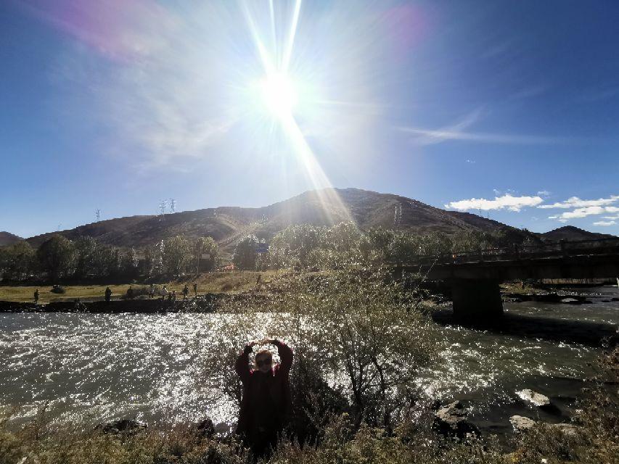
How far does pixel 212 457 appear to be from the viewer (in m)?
8.05

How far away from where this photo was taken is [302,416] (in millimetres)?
11156

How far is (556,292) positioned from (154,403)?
89.8 metres

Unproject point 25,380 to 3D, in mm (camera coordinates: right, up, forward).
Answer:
(-17161, -9019, 20812)

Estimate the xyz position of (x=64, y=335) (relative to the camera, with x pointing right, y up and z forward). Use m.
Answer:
(-26.12, -11.04, 36.75)

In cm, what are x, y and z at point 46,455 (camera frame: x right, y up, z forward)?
(-502, -427, 656)

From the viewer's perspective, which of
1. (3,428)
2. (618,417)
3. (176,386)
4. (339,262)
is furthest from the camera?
(176,386)

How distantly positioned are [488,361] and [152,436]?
71.1 ft

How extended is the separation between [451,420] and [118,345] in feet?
96.5

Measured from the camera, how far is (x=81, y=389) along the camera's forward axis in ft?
62.8

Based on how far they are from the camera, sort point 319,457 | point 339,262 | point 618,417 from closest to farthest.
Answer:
point 319,457 → point 618,417 → point 339,262

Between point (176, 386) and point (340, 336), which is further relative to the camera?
point (176, 386)

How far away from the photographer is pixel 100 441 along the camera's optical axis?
26.3ft

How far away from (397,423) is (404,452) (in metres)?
4.21

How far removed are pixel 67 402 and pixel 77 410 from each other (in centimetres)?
165

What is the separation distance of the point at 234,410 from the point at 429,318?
9.53 meters

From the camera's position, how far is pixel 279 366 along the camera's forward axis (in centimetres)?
830

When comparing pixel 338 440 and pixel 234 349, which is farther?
pixel 234 349

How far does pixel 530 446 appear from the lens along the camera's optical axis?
9.43 m

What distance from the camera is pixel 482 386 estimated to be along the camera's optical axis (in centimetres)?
1809

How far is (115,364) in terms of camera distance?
80.3ft

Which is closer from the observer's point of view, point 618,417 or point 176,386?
point 618,417

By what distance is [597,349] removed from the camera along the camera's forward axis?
25.1 m
